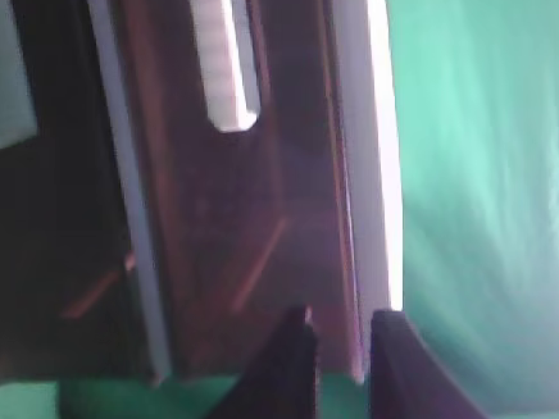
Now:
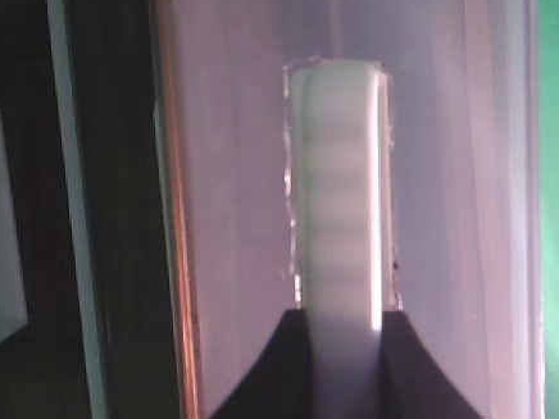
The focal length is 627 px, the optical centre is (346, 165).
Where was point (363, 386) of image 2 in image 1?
moved
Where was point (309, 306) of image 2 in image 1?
moved
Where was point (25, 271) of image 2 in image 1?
out of view
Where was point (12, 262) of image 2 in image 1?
out of view
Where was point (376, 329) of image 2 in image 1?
on the gripper
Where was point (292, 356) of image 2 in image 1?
on the gripper
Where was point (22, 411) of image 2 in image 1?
out of view
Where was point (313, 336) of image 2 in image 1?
on the gripper
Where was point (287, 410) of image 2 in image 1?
on the gripper
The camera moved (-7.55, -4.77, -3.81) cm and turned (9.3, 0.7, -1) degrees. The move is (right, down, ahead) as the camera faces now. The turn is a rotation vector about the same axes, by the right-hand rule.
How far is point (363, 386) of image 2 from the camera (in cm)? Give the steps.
Same point in image 1: it moved, so can't triangulate
Depth ≈ 10.3 cm
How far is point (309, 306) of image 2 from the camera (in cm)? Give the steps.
Same point in image 1: it moved, so can't triangulate
Depth ≈ 10.4 cm
